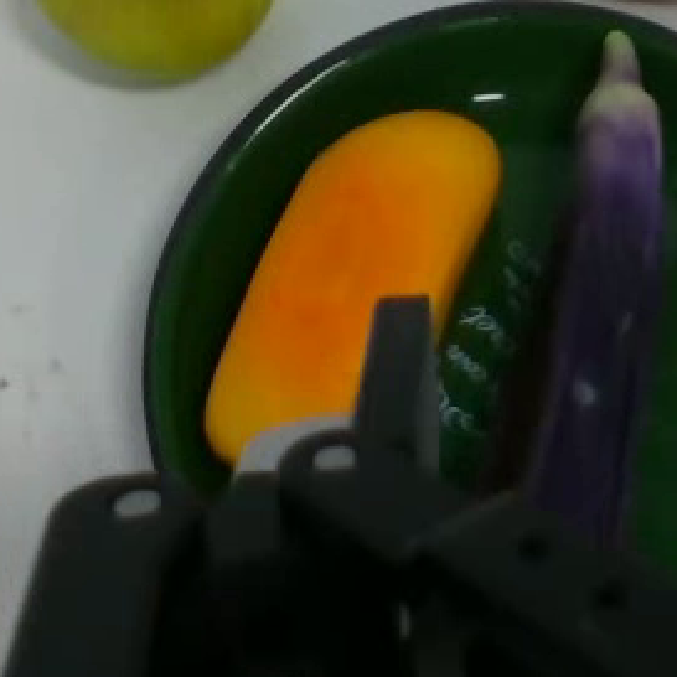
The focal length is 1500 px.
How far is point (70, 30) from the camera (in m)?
0.464
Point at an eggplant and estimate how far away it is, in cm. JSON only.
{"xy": [598, 345], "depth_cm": 42.7}
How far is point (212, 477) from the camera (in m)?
0.424
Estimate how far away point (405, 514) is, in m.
0.125
